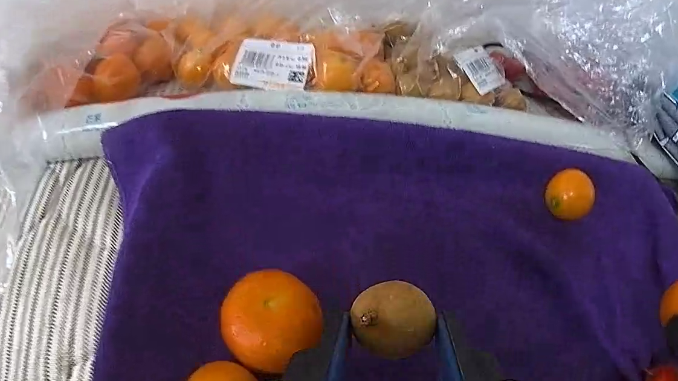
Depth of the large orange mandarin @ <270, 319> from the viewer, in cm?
12.2 centimetres

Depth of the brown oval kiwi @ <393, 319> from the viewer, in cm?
10.6 centimetres

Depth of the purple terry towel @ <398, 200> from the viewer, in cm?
20.2 centimetres

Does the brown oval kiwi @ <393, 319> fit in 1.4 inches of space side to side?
yes

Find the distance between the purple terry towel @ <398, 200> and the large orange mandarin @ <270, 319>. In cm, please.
10.3 centimetres

